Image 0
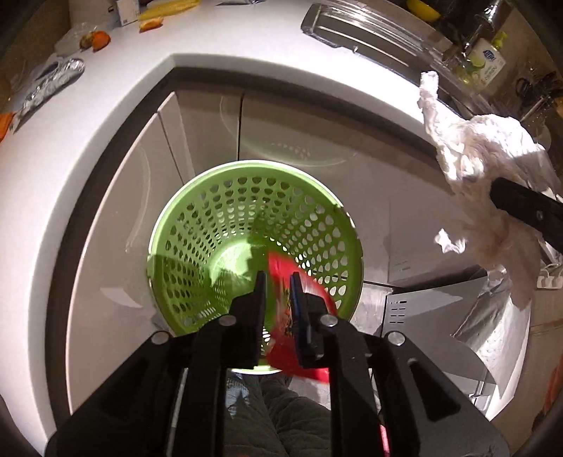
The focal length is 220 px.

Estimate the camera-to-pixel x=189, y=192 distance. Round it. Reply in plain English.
Close to 9 inches.

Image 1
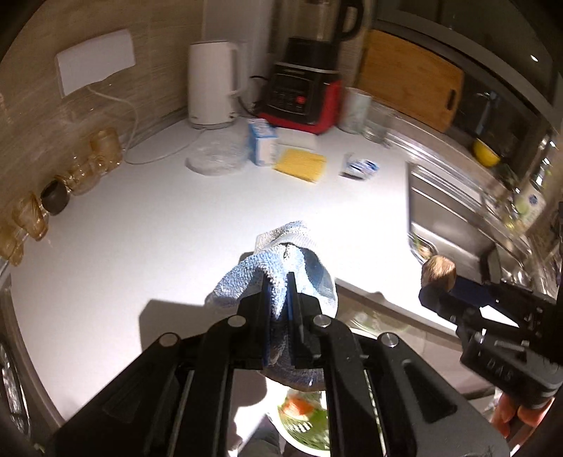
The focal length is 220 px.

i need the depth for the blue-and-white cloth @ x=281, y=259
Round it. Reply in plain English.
5 inches from the camera.

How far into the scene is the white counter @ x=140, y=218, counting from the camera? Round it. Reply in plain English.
Roughly 12 inches.

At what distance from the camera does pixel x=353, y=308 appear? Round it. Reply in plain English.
It's roughly 12 inches from the lens.

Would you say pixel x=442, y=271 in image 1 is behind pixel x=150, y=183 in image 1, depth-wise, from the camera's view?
No.

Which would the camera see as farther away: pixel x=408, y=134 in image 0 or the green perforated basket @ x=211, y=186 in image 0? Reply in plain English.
the green perforated basket @ x=211, y=186 in image 0

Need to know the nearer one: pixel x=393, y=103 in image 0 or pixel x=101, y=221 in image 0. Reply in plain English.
Looks like pixel x=101, y=221 in image 0.

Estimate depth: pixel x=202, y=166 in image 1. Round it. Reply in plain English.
Roughly 15 inches from the viewpoint.

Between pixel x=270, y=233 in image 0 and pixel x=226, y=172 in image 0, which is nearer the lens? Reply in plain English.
Pixel x=226, y=172 in image 0 is in front.

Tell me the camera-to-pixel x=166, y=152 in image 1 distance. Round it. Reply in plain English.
Pixel x=166, y=152 in image 1 sits about 17 inches away.

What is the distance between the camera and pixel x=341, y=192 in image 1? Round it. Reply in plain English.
It's about 15 inches away.

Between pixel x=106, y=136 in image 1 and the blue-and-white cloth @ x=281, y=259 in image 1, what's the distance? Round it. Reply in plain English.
About 19 inches apart.

